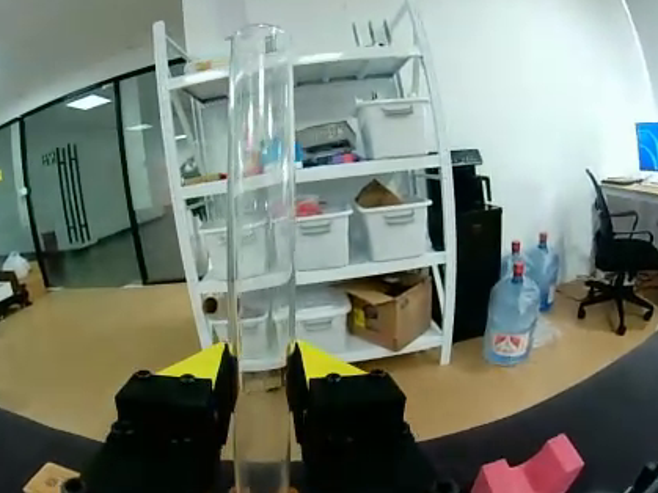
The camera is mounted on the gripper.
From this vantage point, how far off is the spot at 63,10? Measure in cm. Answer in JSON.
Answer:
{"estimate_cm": 150}
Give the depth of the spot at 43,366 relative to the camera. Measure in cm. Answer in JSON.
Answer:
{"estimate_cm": 146}
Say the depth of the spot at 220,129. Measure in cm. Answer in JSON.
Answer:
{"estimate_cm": 163}
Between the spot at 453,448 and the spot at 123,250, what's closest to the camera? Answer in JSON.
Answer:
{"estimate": "spot at 453,448"}
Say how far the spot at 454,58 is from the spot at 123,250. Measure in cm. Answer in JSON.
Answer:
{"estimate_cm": 345}
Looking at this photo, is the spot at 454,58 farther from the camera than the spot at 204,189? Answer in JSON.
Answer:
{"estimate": true}
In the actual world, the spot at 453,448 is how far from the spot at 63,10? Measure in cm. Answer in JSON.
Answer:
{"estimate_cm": 329}
